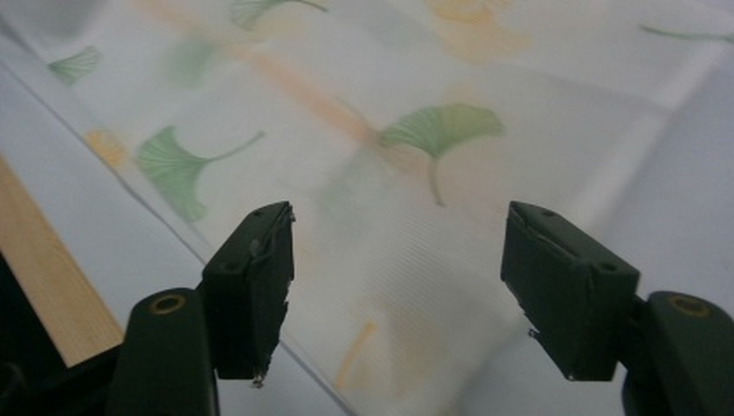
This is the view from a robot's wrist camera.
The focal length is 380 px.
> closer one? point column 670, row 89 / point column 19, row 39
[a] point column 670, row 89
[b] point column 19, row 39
[a] point column 670, row 89
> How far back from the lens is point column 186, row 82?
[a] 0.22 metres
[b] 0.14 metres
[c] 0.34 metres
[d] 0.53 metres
[a] 0.22 metres
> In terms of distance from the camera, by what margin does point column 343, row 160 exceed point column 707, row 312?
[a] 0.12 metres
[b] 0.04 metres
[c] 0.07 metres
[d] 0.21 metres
[a] 0.12 metres
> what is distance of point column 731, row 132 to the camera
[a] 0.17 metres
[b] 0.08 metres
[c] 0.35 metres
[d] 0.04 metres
[a] 0.17 metres
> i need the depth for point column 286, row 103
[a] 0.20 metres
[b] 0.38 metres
[a] 0.20 metres
